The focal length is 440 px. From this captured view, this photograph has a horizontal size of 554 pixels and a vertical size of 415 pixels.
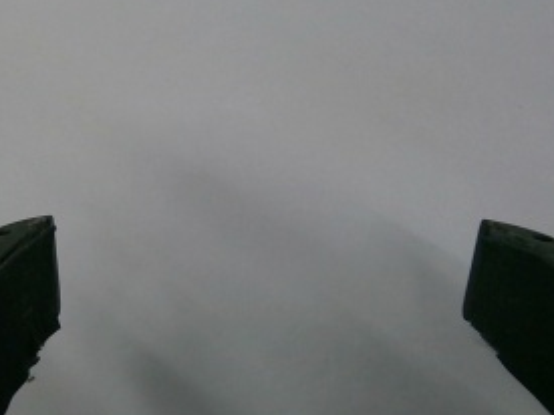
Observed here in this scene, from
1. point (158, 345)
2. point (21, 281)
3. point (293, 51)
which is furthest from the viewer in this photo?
point (293, 51)

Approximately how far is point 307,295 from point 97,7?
169mm

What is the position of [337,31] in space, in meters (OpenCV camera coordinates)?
(0.025, -0.075, 0.190)

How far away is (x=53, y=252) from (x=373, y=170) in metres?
0.104

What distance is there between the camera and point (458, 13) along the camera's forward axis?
0.198 m

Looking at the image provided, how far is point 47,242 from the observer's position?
75mm

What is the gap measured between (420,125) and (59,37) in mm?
157

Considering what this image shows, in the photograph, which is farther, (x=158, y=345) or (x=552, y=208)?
(x=552, y=208)

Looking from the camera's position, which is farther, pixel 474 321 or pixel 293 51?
pixel 293 51

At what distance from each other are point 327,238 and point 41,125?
113mm

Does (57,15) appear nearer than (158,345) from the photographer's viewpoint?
No

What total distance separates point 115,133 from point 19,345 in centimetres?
10.1

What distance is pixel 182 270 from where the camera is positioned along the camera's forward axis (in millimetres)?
125

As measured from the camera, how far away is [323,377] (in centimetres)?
11.1

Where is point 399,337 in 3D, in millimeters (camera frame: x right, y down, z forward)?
(31, 33, 118)

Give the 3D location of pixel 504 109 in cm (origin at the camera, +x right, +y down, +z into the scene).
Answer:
(7.9, -3.5, 16.5)

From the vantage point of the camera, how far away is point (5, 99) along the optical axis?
0.530 ft

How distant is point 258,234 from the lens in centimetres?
13.3

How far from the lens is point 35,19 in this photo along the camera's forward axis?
0.192 m

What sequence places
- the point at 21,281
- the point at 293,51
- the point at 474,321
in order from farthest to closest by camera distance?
the point at 293,51 > the point at 474,321 > the point at 21,281

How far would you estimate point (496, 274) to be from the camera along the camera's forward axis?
0.280ft

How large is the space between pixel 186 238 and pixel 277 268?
2.9 cm

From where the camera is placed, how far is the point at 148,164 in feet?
0.480
